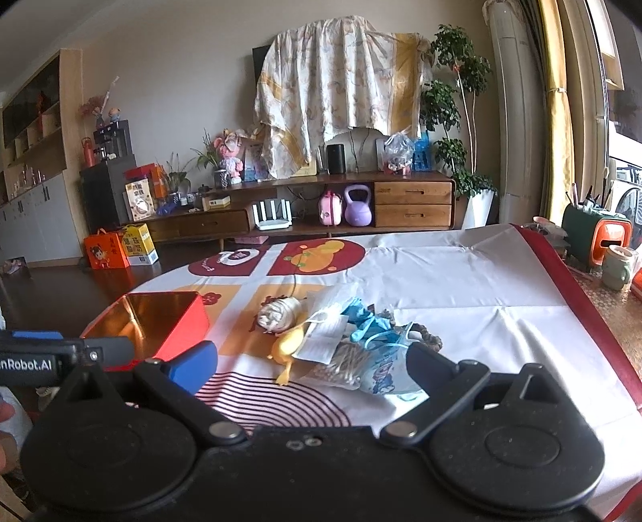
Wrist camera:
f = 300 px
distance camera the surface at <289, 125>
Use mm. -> 1882 mm
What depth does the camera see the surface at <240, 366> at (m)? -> 0.392 m
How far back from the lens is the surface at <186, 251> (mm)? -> 2236 mm
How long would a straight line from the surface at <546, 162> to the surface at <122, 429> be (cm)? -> 206.3 cm
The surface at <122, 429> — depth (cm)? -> 4.8 cm
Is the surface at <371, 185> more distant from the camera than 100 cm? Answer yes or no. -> yes
